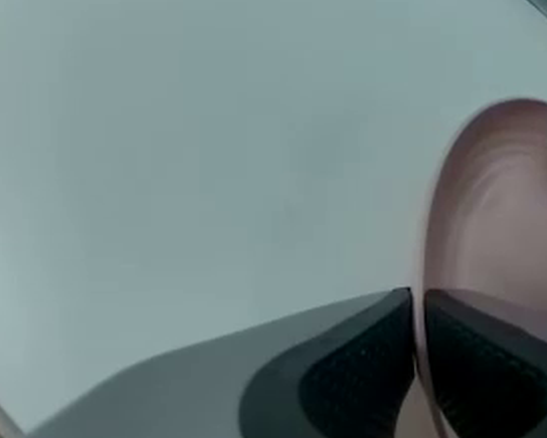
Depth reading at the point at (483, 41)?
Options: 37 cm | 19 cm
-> 19 cm
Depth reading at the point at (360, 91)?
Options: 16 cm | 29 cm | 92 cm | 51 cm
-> 16 cm
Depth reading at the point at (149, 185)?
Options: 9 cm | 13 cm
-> 13 cm
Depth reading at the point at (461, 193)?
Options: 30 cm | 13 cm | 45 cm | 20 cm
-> 13 cm
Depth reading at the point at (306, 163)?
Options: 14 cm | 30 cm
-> 14 cm
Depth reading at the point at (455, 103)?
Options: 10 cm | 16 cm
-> 16 cm
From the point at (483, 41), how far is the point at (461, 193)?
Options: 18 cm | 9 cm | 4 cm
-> 18 cm
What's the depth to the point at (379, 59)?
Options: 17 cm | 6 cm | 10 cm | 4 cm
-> 17 cm
